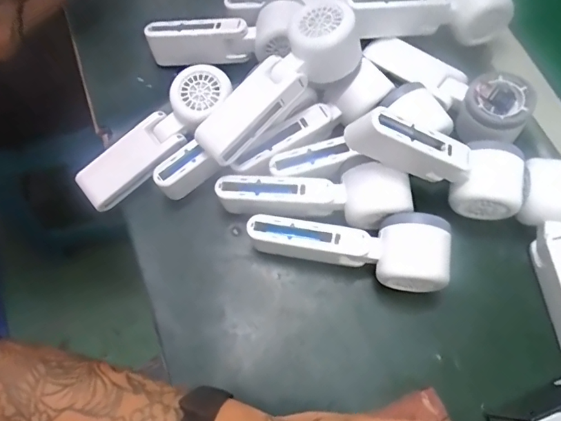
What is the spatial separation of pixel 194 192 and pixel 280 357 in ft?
0.55

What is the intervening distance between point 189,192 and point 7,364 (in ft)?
0.64

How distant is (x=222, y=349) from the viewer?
38.6 centimetres

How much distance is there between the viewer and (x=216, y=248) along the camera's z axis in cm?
42.7

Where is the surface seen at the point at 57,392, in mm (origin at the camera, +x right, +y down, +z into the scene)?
(-150, 122, 314)

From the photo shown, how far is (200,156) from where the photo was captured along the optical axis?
0.41m

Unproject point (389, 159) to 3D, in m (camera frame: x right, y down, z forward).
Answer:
(0.088, -0.042, 0.379)

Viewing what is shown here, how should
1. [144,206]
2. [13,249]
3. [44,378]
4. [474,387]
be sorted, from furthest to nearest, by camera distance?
[13,249] → [144,206] → [474,387] → [44,378]

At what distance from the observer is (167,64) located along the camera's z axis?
472 mm

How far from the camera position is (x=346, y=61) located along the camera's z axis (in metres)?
0.39

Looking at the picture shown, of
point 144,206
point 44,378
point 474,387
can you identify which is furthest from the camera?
point 144,206

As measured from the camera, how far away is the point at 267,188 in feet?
1.32

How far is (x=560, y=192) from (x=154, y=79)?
0.39 metres

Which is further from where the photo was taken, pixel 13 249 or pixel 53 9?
pixel 13 249

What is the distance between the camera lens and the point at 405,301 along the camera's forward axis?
1.323ft

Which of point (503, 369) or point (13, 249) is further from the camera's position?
point (13, 249)

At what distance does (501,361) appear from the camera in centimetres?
38.3

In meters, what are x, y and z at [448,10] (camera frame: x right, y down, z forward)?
(0.160, -0.190, 0.445)

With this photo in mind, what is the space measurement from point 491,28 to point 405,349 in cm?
31.8

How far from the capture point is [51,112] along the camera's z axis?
2.474ft

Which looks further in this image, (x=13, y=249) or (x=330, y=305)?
(x=13, y=249)

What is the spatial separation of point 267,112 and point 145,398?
234mm

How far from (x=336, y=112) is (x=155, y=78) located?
0.643 feet
